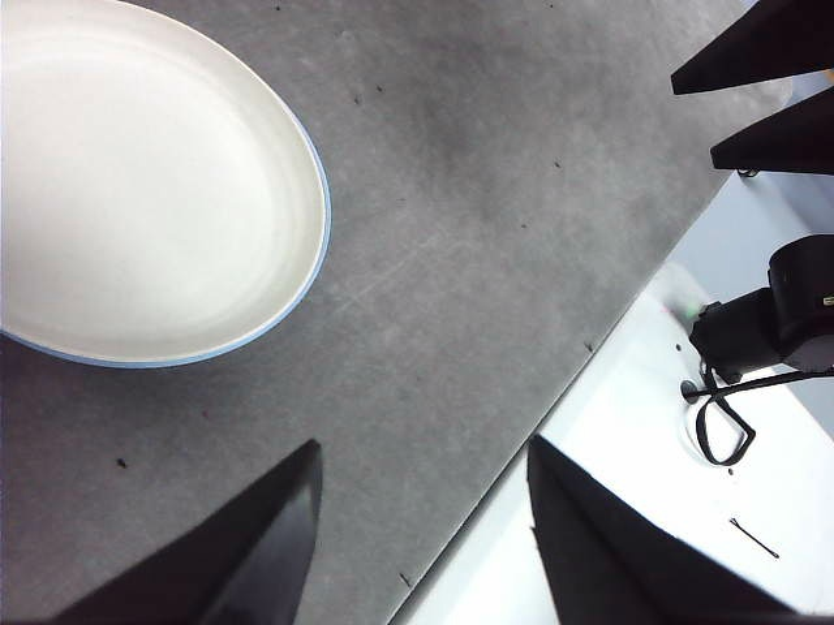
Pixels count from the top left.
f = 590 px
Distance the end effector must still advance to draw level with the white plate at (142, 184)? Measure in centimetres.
21.4 cm.
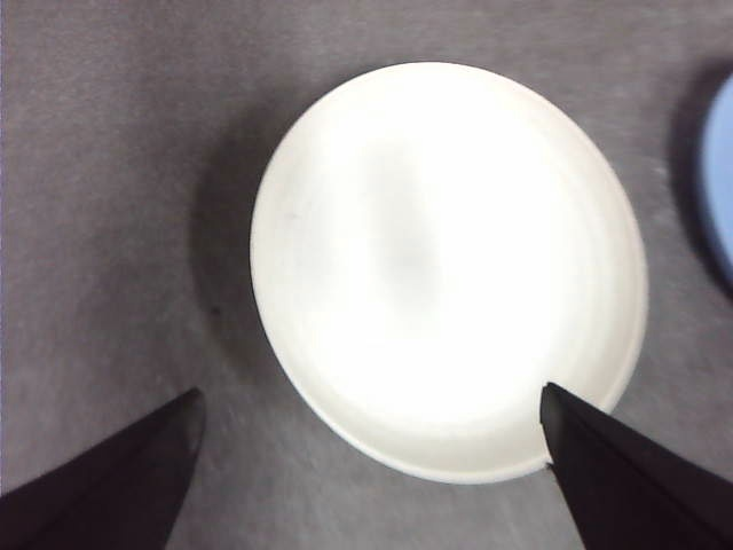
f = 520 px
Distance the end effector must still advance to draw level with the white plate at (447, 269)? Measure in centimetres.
15.3 cm.
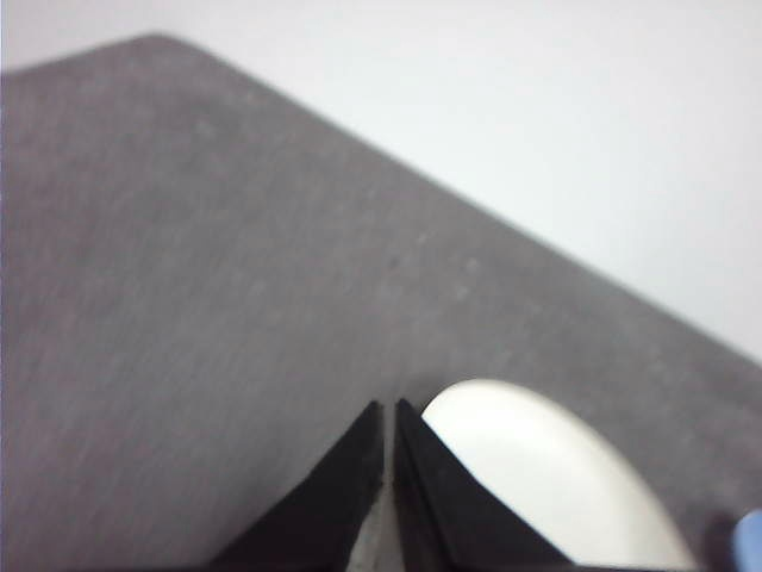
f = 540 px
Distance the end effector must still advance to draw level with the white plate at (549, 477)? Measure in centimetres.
19.2 cm.
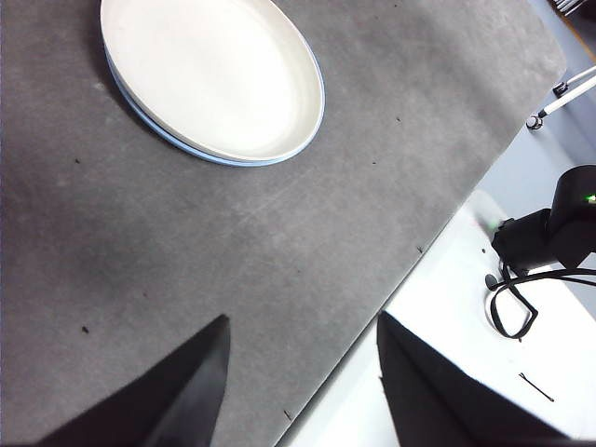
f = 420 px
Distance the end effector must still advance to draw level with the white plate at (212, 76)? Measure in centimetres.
30.8 cm.
